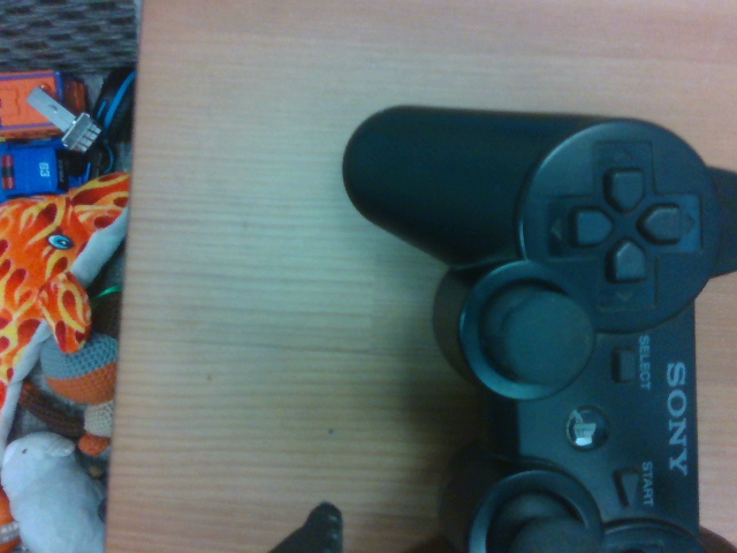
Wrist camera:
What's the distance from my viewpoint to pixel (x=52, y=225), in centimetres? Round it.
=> Roughly 58 centimetres from the viewpoint.
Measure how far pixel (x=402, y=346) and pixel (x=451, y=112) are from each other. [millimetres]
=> About 62 millimetres apart.
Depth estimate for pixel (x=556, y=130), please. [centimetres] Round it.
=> Approximately 14 centimetres.
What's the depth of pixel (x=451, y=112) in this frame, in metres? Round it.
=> Depth: 0.16 metres.
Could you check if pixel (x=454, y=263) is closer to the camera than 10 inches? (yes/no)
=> Yes.
